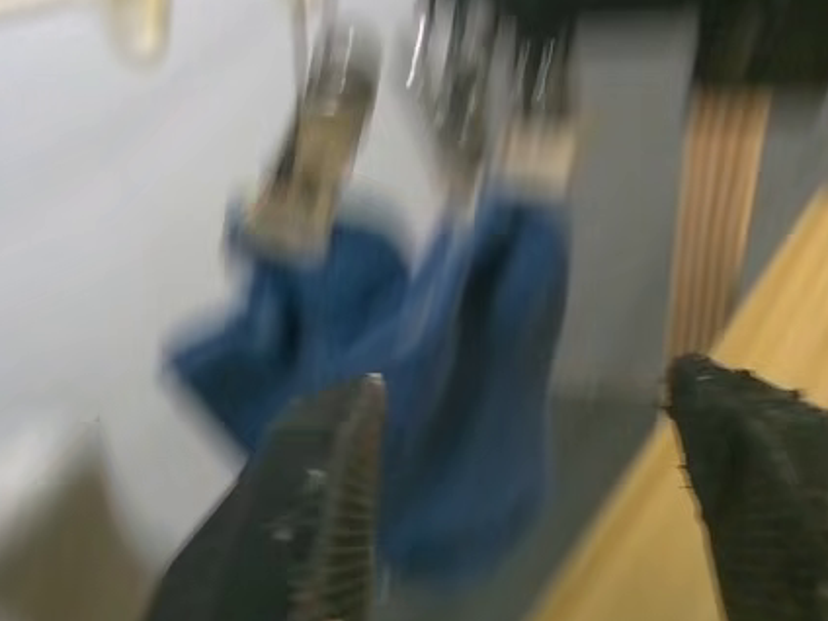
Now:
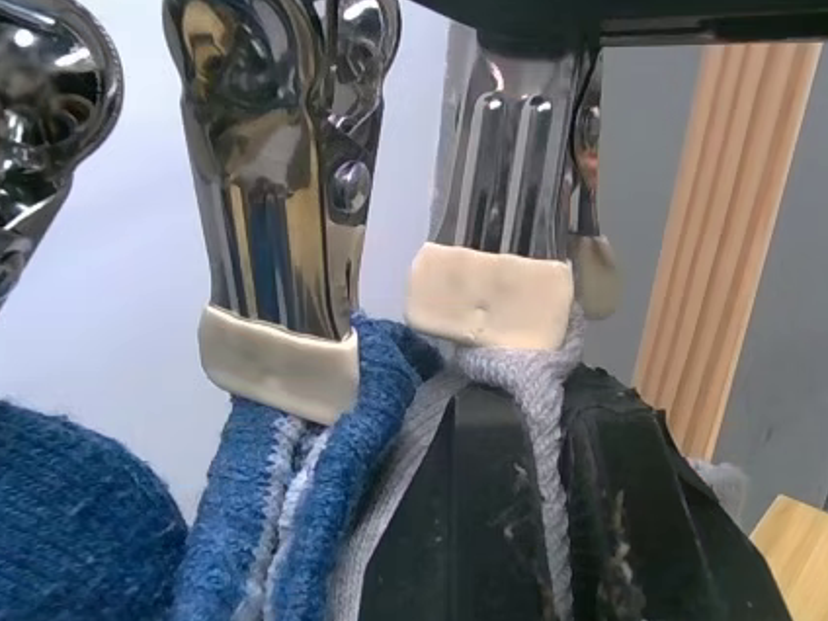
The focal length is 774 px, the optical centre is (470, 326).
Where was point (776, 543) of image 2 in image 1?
[816, 232]
